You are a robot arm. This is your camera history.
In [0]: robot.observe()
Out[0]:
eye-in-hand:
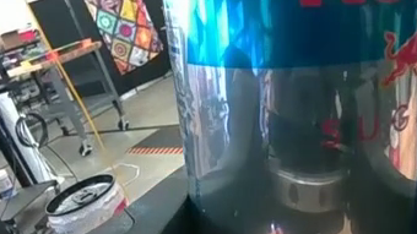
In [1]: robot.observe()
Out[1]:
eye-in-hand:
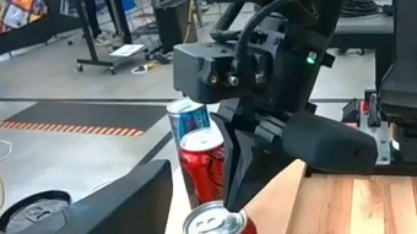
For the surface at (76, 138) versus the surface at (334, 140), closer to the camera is the surface at (334, 140).
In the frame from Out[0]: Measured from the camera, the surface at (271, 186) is 0.07 m away.
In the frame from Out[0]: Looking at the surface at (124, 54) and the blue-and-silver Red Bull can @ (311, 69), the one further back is the surface at (124, 54).
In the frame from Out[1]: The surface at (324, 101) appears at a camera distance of 2.97 m.
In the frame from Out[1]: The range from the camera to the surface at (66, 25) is 6.03 m.
